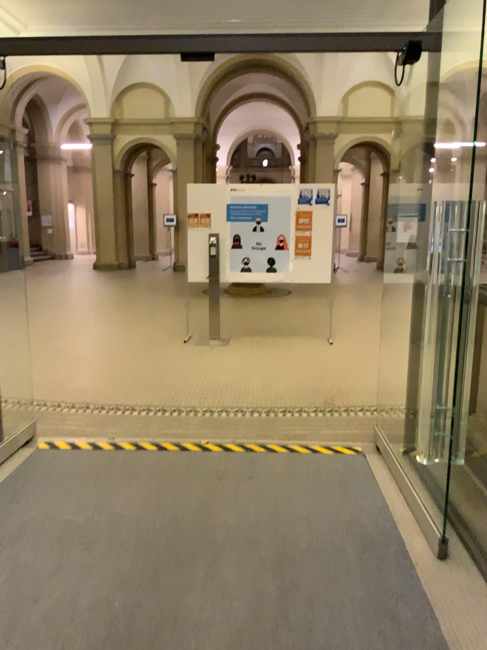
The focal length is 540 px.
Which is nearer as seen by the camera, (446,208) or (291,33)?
(446,208)

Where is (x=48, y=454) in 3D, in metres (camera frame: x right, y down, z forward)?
(-1.23, 0.87, 3.42)

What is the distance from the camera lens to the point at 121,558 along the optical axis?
234 centimetres

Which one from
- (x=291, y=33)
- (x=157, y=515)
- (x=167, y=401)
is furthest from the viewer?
(x=167, y=401)

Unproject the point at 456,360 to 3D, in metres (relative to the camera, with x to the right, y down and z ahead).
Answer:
(0.91, 0.18, 2.28)

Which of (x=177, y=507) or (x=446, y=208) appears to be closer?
(x=446, y=208)

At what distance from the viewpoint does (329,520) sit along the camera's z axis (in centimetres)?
266

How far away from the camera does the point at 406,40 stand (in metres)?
3.04

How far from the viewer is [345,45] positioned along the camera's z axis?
3.05 metres

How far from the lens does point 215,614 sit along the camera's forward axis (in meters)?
2.01

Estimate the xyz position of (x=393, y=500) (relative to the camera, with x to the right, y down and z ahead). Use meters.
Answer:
(0.80, 0.96, 2.85)

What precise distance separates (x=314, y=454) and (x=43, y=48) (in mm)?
2943

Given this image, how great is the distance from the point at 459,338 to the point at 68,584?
1.89m

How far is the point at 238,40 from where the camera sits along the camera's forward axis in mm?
3047

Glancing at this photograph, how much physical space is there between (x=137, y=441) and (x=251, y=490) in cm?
101

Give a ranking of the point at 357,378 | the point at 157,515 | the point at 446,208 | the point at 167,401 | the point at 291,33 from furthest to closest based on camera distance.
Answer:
the point at 357,378, the point at 167,401, the point at 291,33, the point at 157,515, the point at 446,208

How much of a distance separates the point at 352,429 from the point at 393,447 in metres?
0.40

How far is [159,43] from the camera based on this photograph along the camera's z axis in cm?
308

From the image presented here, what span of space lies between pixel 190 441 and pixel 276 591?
5.30 feet

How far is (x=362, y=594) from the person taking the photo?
2.12 m

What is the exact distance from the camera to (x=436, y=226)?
2.19 m

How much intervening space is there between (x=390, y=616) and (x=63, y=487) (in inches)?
72.7

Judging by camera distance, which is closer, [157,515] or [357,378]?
[157,515]
